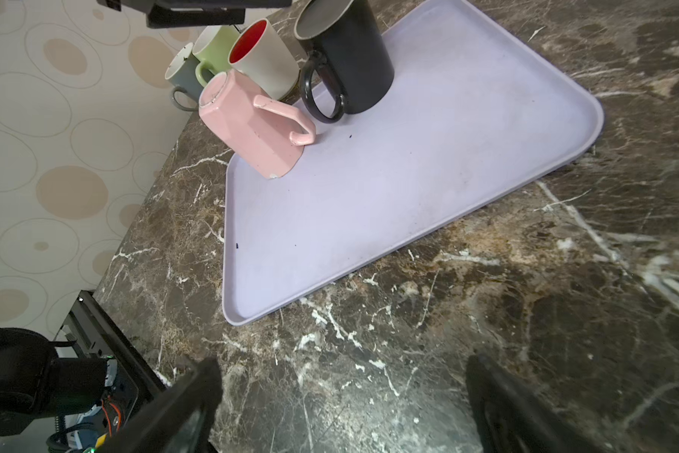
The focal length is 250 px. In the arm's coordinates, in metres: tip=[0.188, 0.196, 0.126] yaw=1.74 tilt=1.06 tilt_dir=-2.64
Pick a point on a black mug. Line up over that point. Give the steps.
Black mug: at (337, 33)
Spot straight below the gripper: (424, 369)
Offset right in the image ≈ -0.016 m
Offset up in the image ≈ 0.267 m
Image right, in the arm's axes = (cos(yaw), sin(yaw)) = (cos(1.74), sin(1.74)) = (-0.168, 0.986)
Image up, in the arm's axes = (-sin(yaw), cos(yaw)) = (-0.986, -0.168)
Move = offset right × image right + offset up × image up = -0.016 × (-0.168, 0.986) + 0.267 × (-0.986, -0.168) = (-0.261, -0.061) m
Target = tip + move = (0.188, 0.196) + (-0.261, -0.061) = (-0.073, 0.135) m
Distance to move = √((-0.261)² + (-0.061)²) = 0.268 m
Lined up already (within 0.02 m)? 0.268 ≥ 0.02, so no
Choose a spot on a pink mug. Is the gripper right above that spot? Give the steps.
Pink mug: at (256, 123)
Spot straight below the gripper: (424, 369)
Offset right in the image ≈ -0.132 m
Offset up in the image ≈ 0.232 m
Image right, in the arm's axes = (cos(yaw), sin(yaw)) = (cos(1.74), sin(1.74)) = (-0.168, 0.986)
Image up, in the arm's axes = (-sin(yaw), cos(yaw)) = (-0.986, -0.168)
Move = offset right × image right + offset up × image up = -0.132 × (-0.168, 0.986) + 0.232 × (-0.986, -0.168) = (-0.207, -0.169) m
Target = tip + move = (0.188, 0.196) + (-0.207, -0.169) = (-0.019, 0.027) m
Distance to move = √((-0.207)² + (-0.169)²) = 0.267 m
Lined up (within 0.02 m)? 0.267 ≥ 0.02, so no
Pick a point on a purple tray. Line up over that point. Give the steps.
Purple tray: at (483, 118)
Spot straight below the gripper: (424, 369)
Offset right in the image ≈ 0.085 m
Offset up in the image ≈ 0.186 m
Image right, in the arm's axes = (cos(yaw), sin(yaw)) = (cos(1.74), sin(1.74)) = (-0.168, 0.986)
Image up, in the arm's axes = (-sin(yaw), cos(yaw)) = (-0.986, -0.168)
Move = offset right × image right + offset up × image up = 0.085 × (-0.168, 0.986) + 0.186 × (-0.986, -0.168) = (-0.198, 0.053) m
Target = tip + move = (0.188, 0.196) + (-0.198, 0.053) = (-0.010, 0.249) m
Distance to move = √((-0.198)² + 0.053²) = 0.205 m
Lined up already (within 0.02 m)? 0.205 ≥ 0.02, so no
